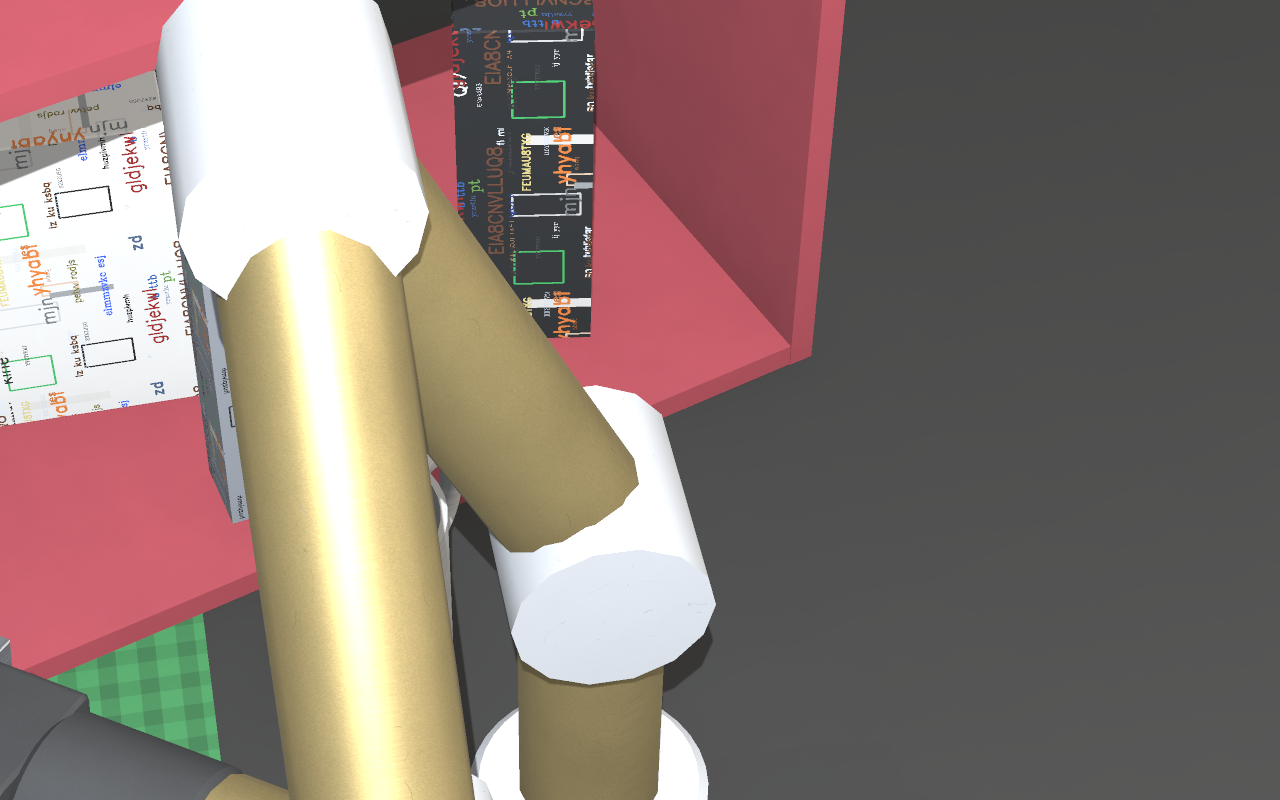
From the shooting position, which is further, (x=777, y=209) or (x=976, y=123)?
(x=976, y=123)

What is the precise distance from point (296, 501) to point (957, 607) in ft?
1.584

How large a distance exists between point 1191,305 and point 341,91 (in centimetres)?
67.6

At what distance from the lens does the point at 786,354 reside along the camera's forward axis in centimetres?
135.2

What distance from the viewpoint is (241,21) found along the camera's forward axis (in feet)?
2.777

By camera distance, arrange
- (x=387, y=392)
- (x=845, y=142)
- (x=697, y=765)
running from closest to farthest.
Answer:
(x=387, y=392), (x=697, y=765), (x=845, y=142)

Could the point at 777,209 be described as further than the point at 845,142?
No

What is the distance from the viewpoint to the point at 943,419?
1337mm

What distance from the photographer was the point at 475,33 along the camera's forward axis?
1.209 meters

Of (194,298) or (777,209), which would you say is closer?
(194,298)

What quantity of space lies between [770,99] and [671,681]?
0.271 metres

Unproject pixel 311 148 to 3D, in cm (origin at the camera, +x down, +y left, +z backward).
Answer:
(-7.4, 9.7, -81.5)

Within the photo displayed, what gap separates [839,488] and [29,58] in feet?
1.526

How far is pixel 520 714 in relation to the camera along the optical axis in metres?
1.099

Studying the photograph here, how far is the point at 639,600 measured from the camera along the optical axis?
3.281 ft

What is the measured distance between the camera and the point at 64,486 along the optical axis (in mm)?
1276

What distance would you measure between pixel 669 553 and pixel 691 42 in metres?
0.405

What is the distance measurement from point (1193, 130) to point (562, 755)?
1.936 ft

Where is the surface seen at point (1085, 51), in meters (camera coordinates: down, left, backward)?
(-0.193, -0.246, -1.531)

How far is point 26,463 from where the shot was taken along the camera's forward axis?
1285 mm

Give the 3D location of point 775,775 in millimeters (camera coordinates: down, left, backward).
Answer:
(161, -58, -1190)

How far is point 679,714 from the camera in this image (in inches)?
47.68

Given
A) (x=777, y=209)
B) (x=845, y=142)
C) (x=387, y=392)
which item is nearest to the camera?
(x=387, y=392)
